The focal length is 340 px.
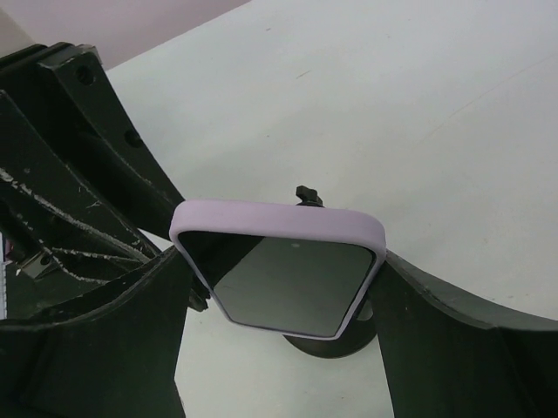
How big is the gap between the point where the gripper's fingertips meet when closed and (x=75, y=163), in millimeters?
100

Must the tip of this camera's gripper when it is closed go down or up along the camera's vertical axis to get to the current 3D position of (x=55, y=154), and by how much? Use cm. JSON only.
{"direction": "up", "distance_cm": 4.1}

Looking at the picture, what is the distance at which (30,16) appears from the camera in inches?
21.60

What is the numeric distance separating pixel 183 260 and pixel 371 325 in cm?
23.2

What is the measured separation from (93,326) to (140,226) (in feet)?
0.336

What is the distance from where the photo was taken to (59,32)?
22.87 inches

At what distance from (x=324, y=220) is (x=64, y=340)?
0.071m

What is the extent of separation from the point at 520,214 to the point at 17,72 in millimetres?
411

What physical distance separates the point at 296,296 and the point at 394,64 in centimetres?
44.6

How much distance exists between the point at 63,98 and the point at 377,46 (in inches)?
18.93

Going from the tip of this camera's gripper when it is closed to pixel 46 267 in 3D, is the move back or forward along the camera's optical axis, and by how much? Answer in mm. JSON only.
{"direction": "forward", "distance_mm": 28}

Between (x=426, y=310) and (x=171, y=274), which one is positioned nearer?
(x=426, y=310)

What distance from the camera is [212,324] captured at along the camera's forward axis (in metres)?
0.349

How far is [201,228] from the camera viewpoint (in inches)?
4.26

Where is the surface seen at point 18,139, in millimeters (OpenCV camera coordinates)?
(-103, -28, 132)

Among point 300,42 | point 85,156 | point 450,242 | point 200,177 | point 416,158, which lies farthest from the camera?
point 300,42

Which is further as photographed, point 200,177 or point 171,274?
point 200,177

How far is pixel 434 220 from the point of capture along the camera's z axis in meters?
0.359

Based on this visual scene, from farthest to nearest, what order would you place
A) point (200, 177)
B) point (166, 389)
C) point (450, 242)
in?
point (200, 177)
point (450, 242)
point (166, 389)

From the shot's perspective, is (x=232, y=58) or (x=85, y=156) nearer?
(x=85, y=156)

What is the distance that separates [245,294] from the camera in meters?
0.152

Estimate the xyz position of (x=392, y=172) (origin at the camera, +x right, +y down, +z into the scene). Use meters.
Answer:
(0.128, -0.045, 0.397)

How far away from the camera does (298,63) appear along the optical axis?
0.524 m

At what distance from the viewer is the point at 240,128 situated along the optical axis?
18.82 inches

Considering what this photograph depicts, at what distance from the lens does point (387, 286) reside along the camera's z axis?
0.385 ft

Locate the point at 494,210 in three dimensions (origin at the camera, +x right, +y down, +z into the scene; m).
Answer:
(0.221, -0.001, 0.352)

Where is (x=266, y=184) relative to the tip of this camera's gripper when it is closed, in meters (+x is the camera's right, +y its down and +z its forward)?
(-0.019, -0.051, 0.273)
